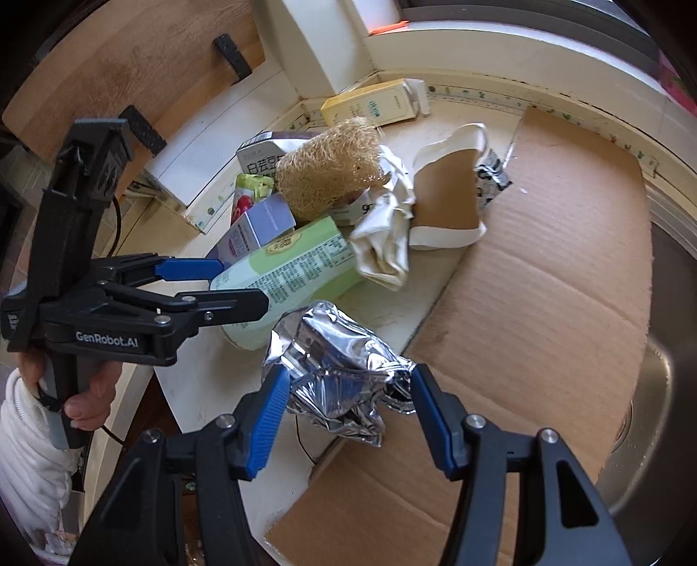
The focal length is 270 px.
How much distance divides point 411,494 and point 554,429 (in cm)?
9.5

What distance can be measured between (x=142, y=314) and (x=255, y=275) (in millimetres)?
86

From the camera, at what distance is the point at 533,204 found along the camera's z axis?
0.550 feet

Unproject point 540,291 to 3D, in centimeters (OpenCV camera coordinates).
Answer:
(12.7, -0.5, 14.4)

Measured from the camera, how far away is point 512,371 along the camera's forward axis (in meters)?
0.134

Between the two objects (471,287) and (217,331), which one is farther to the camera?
(217,331)

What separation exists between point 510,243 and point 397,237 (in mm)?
89

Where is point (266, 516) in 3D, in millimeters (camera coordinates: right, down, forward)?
(-65, 172, 151)

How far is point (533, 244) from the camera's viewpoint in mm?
157

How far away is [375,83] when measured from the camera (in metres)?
0.325

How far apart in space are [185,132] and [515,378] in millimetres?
447

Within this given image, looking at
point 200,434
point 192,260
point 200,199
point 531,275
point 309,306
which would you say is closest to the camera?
point 200,434

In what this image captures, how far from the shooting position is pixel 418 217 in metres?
0.157

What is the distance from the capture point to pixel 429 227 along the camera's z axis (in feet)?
0.504

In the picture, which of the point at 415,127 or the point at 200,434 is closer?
the point at 200,434

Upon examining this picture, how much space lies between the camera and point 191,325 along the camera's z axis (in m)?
0.104

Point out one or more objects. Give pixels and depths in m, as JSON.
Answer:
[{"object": "crumpled silver foil bag", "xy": [340, 370], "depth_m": 0.119}]

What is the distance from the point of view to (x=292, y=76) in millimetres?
311
